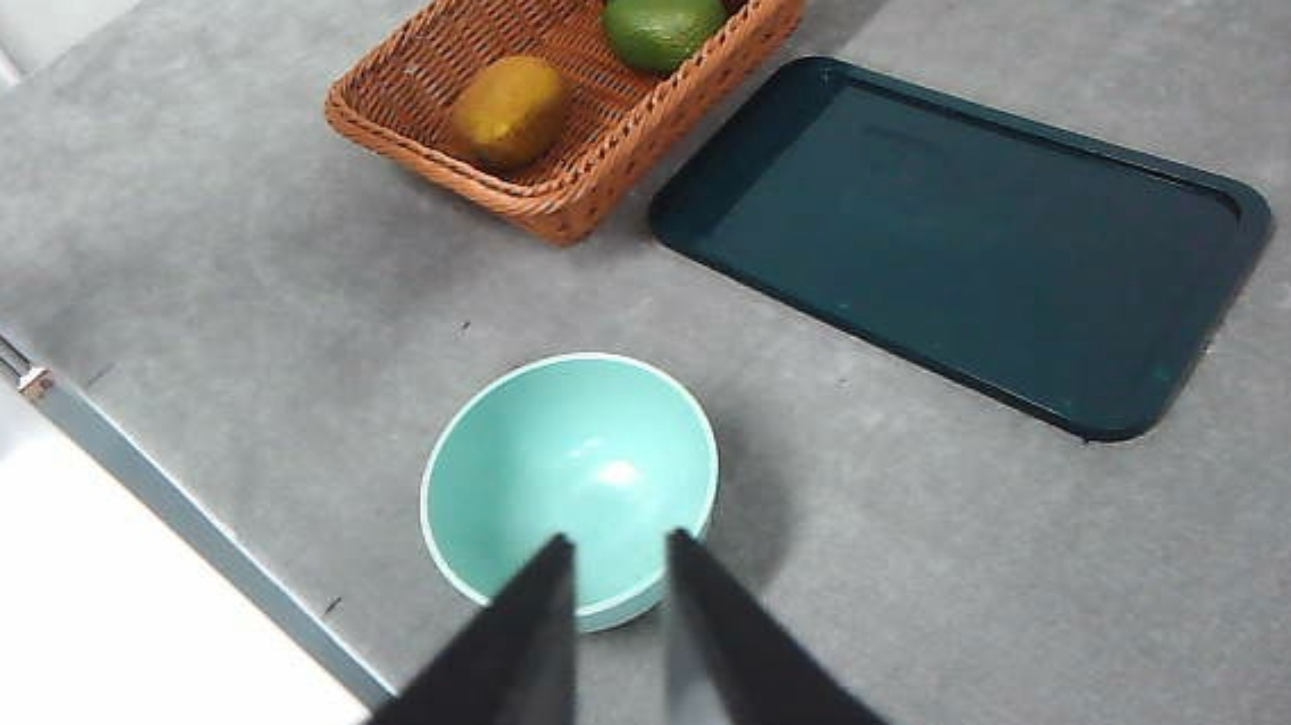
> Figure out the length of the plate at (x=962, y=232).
about 27.0 centimeters
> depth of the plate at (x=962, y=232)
about 50.4 centimeters
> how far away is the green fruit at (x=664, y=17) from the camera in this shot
about 57.2 centimeters
